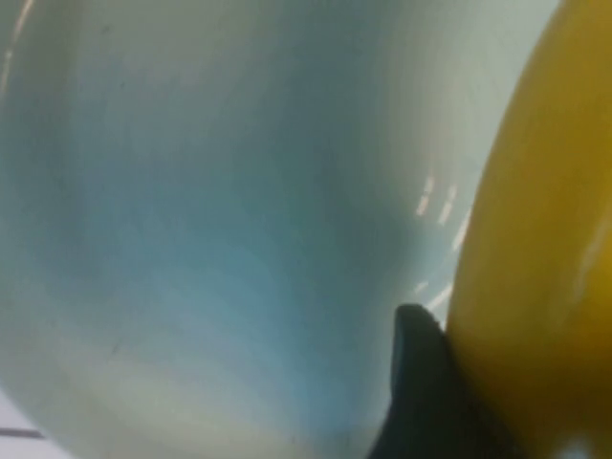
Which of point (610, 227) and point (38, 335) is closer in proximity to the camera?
point (610, 227)

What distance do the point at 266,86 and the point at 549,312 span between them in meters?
0.10

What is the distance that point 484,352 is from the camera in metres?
0.09

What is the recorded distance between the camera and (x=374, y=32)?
158 mm

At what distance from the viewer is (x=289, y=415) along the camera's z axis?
0.17m

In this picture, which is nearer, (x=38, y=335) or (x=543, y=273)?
(x=543, y=273)

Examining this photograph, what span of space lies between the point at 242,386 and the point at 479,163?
93 mm

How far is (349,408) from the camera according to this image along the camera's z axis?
0.562 feet

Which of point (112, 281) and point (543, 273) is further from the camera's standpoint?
point (112, 281)

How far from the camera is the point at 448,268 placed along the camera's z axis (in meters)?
0.17

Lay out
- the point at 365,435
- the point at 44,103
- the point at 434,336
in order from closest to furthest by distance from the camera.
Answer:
the point at 365,435
the point at 434,336
the point at 44,103

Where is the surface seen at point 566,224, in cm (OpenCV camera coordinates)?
(3.5, -0.2, 7.8)

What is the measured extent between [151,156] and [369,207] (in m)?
0.06

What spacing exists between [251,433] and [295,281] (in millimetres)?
46

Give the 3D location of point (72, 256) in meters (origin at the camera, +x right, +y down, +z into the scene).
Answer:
(-0.062, 0.004, 0.155)

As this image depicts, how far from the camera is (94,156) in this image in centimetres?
15.3

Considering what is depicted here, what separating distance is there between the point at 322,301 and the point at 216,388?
0.04 meters

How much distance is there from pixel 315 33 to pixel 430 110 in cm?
3.8

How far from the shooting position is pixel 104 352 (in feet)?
0.52

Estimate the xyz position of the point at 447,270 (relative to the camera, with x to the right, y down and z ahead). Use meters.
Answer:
(0.042, 0.008, 0.170)

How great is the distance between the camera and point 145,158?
0.15 meters

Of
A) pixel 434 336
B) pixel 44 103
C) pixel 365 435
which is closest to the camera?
pixel 365 435

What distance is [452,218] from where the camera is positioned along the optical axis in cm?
16.8
